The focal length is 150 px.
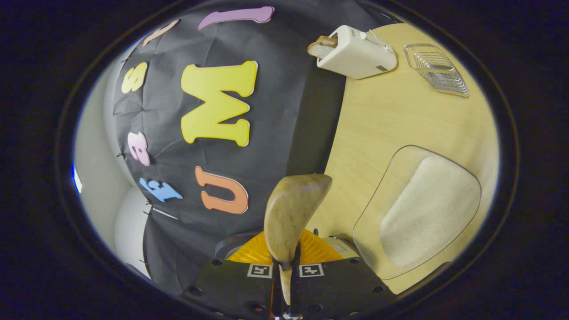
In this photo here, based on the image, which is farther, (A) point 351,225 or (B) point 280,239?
(A) point 351,225

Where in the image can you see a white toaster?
(356, 51)

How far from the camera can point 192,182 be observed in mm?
684

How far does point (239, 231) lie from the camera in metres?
0.904

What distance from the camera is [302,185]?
85 mm

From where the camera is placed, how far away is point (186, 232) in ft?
2.775

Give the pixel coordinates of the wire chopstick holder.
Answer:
(437,69)

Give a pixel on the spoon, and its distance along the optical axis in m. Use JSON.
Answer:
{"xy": [294, 211], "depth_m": 0.083}

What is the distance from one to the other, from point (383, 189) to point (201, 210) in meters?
0.946

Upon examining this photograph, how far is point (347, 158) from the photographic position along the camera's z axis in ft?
1.640

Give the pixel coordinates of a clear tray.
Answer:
(376, 197)

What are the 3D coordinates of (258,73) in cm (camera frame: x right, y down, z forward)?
(-7.9, -38.6, 38.7)

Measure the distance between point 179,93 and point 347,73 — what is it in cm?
62.8

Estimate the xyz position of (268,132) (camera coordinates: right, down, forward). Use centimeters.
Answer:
(-5.0, -17.9, 54.0)

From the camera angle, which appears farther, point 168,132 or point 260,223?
point 260,223

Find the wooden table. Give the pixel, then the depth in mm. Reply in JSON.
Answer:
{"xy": [382, 125], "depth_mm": 325}

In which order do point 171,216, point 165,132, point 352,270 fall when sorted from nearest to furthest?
point 352,270
point 165,132
point 171,216

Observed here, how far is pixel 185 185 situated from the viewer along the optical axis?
696 millimetres

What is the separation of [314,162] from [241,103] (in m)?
0.424

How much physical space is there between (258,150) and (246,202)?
345 mm

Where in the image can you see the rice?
(426, 209)

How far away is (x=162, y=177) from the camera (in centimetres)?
66.0

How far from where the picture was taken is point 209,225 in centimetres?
85.5
